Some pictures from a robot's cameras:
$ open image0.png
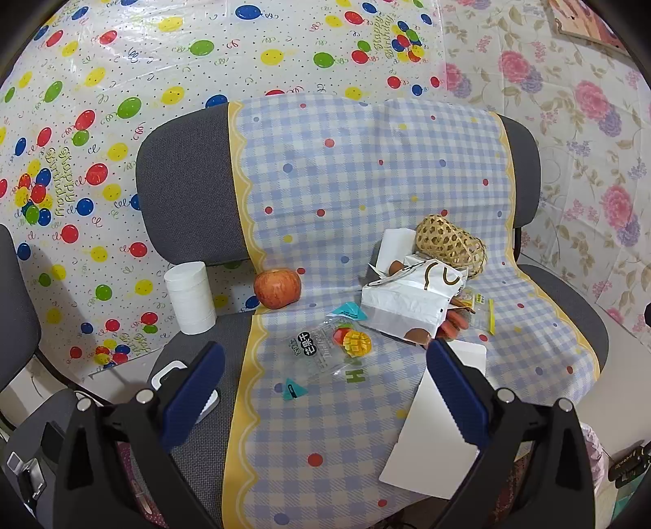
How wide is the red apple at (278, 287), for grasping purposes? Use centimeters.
about 8.1cm
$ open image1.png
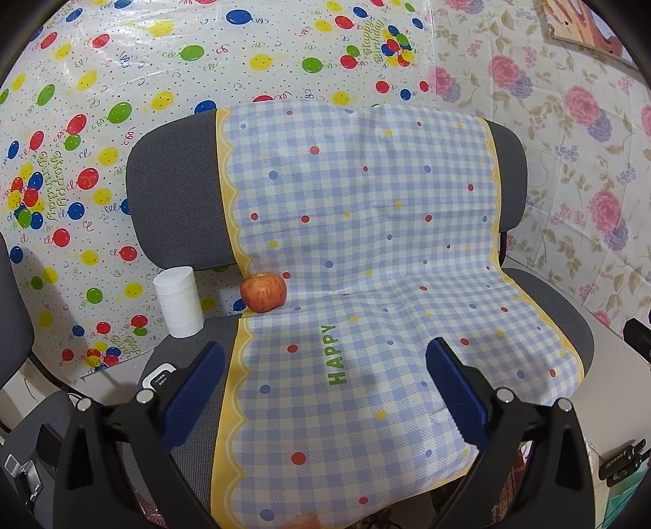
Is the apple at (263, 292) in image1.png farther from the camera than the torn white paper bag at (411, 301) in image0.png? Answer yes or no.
yes
